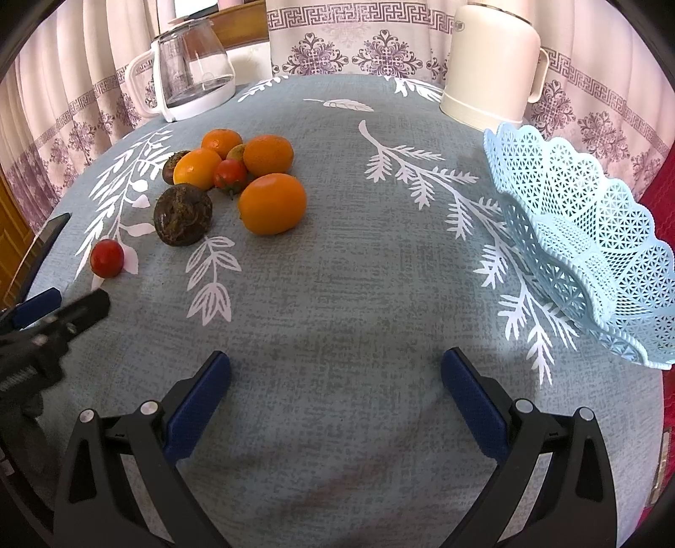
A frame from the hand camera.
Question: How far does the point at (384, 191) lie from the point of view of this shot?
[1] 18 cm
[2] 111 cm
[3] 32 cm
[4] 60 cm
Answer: 1

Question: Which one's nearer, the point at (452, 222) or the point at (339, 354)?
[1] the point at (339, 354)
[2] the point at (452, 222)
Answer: 1

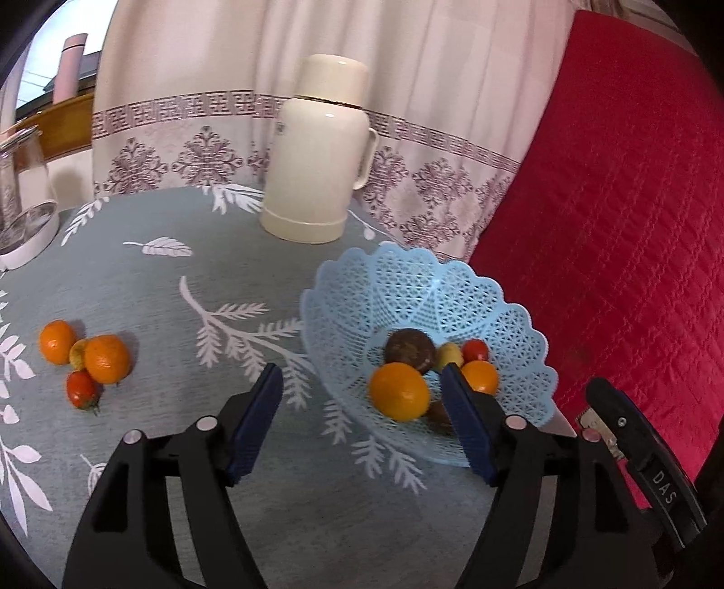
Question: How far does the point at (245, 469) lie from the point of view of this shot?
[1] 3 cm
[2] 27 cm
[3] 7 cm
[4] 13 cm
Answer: 3

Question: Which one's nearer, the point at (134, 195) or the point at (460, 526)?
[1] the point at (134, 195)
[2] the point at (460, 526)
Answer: 2

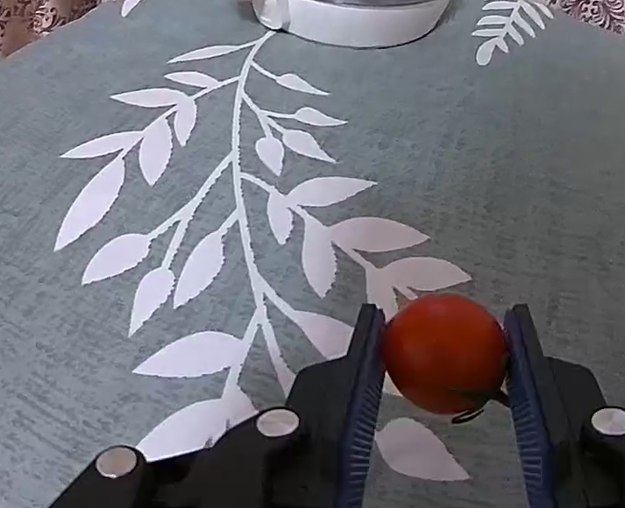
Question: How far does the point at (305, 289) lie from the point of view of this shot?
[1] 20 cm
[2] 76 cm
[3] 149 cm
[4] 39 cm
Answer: 1

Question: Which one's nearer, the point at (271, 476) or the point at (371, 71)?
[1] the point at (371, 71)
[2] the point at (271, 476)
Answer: 2

